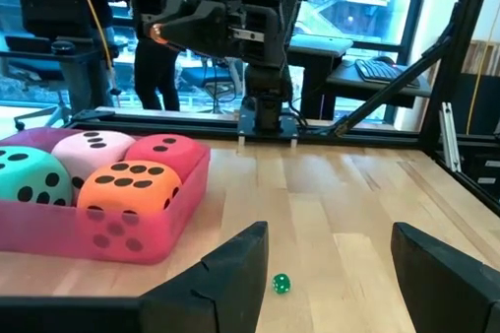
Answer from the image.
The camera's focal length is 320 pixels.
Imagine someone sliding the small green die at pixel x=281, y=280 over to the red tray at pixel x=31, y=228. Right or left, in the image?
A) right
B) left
B) left
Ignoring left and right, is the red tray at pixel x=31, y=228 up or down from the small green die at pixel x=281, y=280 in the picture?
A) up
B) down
A) up
